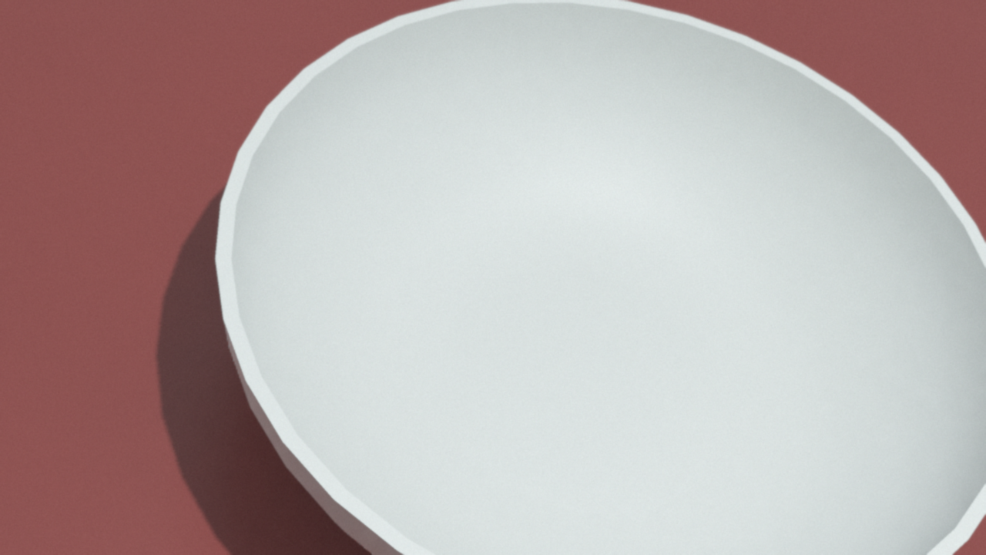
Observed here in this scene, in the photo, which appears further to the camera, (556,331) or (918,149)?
(918,149)

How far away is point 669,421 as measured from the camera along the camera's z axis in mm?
347

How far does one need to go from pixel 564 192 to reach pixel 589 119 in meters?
0.02

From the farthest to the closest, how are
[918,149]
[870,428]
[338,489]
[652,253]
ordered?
[918,149] > [652,253] > [870,428] > [338,489]

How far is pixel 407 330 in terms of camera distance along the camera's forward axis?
349mm

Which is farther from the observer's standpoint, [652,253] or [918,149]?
[918,149]

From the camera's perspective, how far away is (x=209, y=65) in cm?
39.7

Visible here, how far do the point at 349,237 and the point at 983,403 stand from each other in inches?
5.54

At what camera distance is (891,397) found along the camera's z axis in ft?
1.13

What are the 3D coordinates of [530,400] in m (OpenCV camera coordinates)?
(0.008, 0.027, 0.344)

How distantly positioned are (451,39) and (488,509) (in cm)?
11.0

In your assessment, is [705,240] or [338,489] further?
[705,240]

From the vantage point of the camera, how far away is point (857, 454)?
13.34 inches

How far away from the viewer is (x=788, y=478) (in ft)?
1.12

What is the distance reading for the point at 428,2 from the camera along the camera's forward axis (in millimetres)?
427

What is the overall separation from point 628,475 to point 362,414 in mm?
58

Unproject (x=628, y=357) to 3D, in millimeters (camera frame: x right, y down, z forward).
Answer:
(31, 18, 356)

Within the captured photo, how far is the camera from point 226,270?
29.8 centimetres

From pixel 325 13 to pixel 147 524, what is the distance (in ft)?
0.53

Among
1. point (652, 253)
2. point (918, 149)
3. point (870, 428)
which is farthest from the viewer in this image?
point (918, 149)

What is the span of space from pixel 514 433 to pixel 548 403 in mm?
12

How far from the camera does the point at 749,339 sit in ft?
1.20

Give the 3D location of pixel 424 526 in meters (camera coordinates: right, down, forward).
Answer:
(-0.014, 0.049, 0.311)
